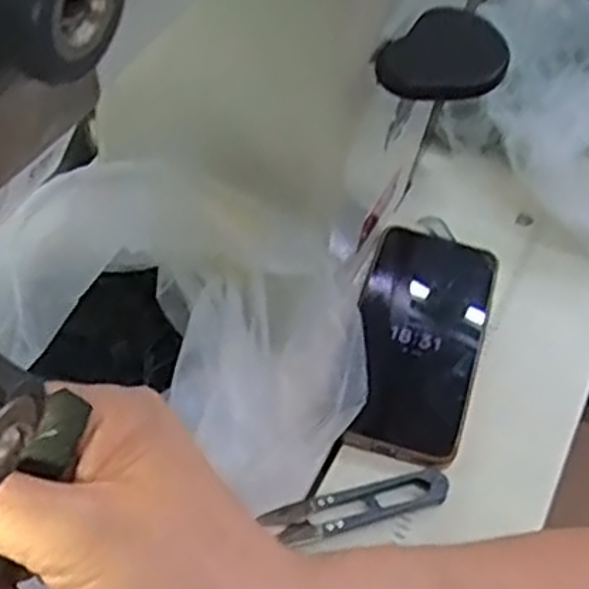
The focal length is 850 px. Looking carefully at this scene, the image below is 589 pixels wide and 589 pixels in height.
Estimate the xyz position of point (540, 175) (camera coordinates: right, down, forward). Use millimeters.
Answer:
(163, -79, 563)

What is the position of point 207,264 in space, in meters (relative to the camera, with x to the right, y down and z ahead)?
(-0.043, -0.015, 0.425)

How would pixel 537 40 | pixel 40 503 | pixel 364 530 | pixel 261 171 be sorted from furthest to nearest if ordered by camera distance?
pixel 537 40 > pixel 364 530 > pixel 261 171 > pixel 40 503

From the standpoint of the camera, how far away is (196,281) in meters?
0.432

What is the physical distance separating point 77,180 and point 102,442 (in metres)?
0.136

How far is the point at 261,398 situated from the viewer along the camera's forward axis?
16.09 inches

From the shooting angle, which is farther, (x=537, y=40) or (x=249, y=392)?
(x=537, y=40)

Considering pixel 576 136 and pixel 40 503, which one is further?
pixel 576 136

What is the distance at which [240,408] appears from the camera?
1.337 feet

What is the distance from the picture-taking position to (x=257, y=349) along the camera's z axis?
41.7 centimetres

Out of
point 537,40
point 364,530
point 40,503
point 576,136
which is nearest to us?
point 40,503

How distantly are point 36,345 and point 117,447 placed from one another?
0.343 ft

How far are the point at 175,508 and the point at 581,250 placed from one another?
0.396 m

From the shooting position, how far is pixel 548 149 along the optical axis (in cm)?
54.7

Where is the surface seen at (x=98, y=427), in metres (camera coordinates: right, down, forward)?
(-0.055, 0.038, 0.241)

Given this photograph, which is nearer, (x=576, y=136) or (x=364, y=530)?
(x=364, y=530)

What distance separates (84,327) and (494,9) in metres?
0.391

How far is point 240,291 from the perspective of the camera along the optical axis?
0.424 meters

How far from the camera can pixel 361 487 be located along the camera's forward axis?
441 mm

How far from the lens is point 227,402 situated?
16.11 inches

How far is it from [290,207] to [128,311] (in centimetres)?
11.7

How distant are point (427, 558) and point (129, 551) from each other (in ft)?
0.353

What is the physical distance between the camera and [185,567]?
0.225 meters
